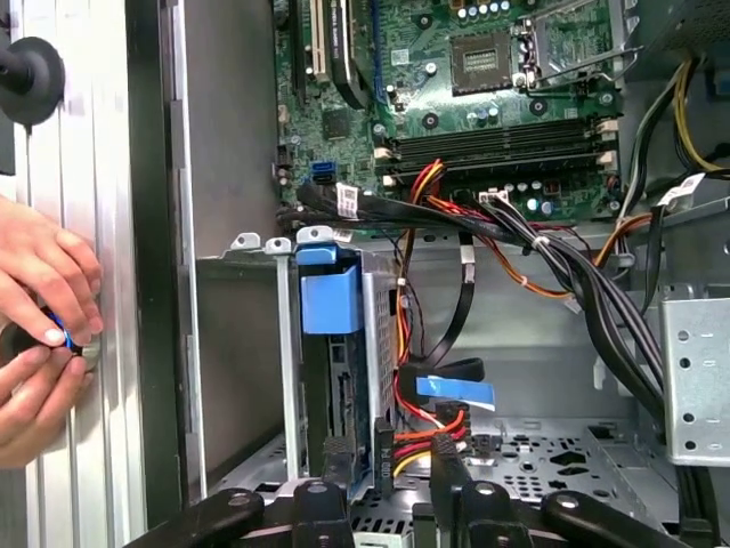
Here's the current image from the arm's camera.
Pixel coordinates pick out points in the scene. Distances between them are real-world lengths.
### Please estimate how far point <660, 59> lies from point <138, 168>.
Best guess: 31.0 centimeters.

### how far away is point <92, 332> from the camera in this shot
About 40.1 centimeters from the camera.

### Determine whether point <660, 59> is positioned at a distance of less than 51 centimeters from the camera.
Yep.

